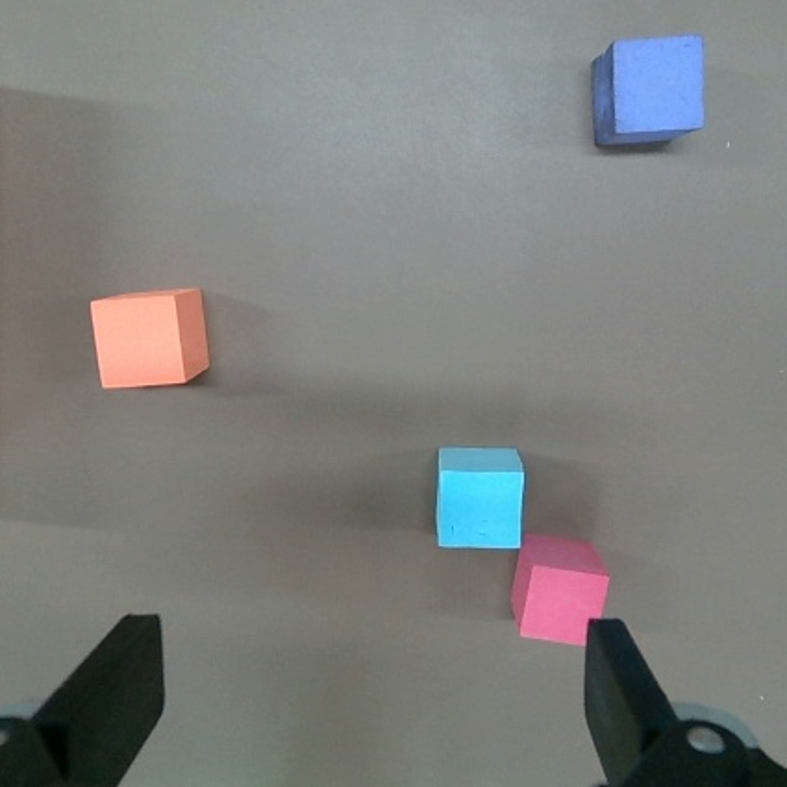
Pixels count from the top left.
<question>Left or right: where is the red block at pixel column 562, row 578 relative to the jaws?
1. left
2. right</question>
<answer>2</answer>
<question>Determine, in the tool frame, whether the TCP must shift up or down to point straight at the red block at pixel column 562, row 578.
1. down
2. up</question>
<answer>1</answer>
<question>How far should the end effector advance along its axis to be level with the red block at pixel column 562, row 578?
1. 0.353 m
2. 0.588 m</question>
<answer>1</answer>
